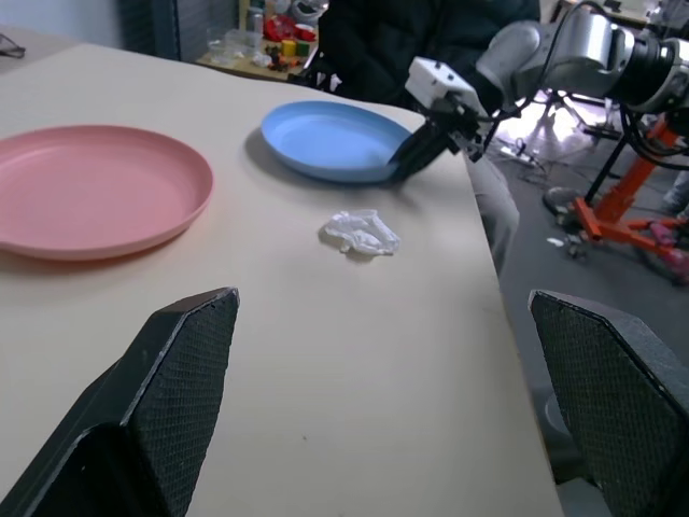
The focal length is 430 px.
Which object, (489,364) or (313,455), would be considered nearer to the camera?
(313,455)

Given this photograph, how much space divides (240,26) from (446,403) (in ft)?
5.00

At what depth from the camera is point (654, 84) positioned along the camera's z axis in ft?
1.29

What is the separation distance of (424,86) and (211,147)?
239 mm

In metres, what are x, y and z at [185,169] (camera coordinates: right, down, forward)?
(-0.154, -0.090, 0.403)

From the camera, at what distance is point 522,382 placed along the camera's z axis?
0.29 meters

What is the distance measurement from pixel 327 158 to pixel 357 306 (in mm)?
236

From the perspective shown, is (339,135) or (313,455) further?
(339,135)

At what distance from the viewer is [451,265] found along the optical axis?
386mm

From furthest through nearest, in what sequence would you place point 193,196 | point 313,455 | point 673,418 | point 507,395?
point 193,196
point 507,395
point 313,455
point 673,418

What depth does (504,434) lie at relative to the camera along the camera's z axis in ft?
0.85

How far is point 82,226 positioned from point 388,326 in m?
0.25

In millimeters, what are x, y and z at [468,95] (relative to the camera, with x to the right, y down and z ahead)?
(113, -156, 390)

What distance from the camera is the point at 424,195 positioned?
477 millimetres

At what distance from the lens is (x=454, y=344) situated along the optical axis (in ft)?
1.02

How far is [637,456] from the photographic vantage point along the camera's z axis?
0.07m

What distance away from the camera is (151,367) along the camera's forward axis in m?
0.06

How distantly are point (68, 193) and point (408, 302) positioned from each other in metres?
0.30

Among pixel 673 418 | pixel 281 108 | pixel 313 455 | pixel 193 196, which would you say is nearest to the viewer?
pixel 673 418

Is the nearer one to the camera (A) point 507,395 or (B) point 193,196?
(A) point 507,395

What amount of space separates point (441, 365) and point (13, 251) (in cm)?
31.4

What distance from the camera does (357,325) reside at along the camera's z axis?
0.31 meters

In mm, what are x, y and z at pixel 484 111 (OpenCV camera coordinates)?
(137, -151, 418)
